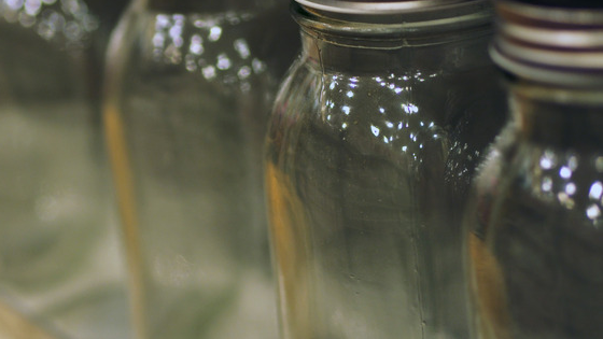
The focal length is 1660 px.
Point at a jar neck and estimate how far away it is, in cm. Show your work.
Position in the image: (397, 43)
Endpoints: (303, 43), (488, 41)
Apparent size = sqrt((488 - 303)^2 + (43 - 41)^2) = 185 px
True size ≈ 5.3 cm
Depth = focal length * true size / apparent size = 1660 * 5.3 / 185 = 47.6 cm
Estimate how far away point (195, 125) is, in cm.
57.1
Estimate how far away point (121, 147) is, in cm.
60.0
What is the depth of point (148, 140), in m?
0.586
